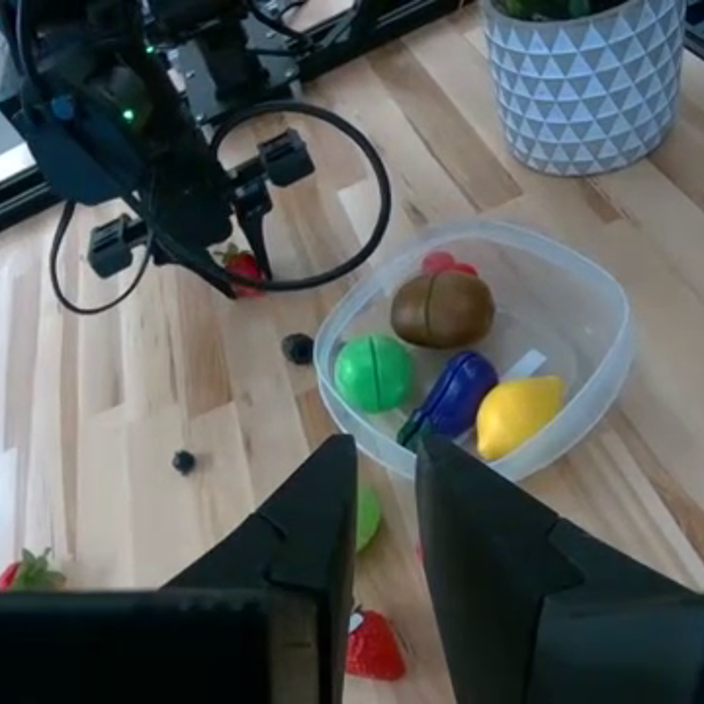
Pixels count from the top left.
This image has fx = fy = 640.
If you guide a person sharing the camera's view toward the white pot seen at column 589, row 71 by clock directions, with 12 straight ahead, is it closer to 3 o'clock or 9 o'clock?
=> 3 o'clock
Suppose the picture is rotated 270 degrees counterclockwise. Is the white pot seen at column 589, row 71 then in the bottom or top half?
=> bottom
